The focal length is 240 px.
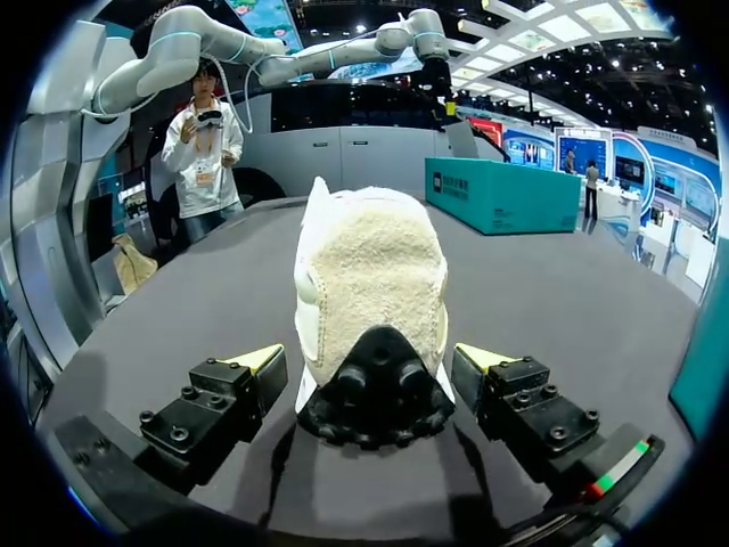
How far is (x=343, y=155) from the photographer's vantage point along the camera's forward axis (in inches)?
93.58

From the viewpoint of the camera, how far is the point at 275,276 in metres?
0.296

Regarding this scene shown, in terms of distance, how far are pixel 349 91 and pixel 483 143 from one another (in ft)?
5.643

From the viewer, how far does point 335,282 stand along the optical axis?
0.265 ft

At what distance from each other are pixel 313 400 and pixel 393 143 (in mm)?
2682

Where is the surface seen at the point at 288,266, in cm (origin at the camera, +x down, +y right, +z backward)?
(0.4, -11.2, -32.3)

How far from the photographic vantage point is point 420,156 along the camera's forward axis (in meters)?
2.472

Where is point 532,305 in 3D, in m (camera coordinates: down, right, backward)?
(0.045, 0.170, -0.208)

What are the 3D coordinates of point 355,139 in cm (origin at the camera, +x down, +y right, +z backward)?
(-131.4, -14.7, -233.7)

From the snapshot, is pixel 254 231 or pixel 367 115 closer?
pixel 254 231

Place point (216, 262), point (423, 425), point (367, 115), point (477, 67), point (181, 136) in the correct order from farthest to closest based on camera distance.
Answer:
1. point (477, 67)
2. point (367, 115)
3. point (181, 136)
4. point (216, 262)
5. point (423, 425)

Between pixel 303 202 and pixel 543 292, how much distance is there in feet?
2.481

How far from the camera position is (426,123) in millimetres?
2413

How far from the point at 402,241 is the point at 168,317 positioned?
0.284 m

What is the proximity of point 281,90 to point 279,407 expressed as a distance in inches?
118.55

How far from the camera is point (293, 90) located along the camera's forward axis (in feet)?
6.974

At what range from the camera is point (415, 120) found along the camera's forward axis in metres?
2.395

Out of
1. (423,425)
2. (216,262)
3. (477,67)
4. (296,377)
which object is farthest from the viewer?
(477,67)

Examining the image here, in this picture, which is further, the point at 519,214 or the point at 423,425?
the point at 519,214

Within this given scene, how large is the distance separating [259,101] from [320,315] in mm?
2992

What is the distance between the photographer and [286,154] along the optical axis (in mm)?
2303

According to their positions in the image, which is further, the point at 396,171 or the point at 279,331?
the point at 396,171

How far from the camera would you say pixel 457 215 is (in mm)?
526
